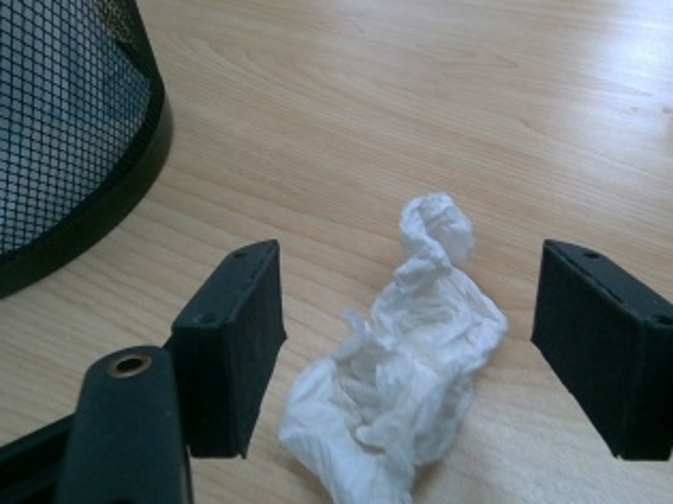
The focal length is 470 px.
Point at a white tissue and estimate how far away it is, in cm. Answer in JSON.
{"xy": [381, 398], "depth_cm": 13.3}
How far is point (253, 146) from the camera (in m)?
0.230
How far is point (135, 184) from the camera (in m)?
0.206
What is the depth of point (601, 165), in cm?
21.3
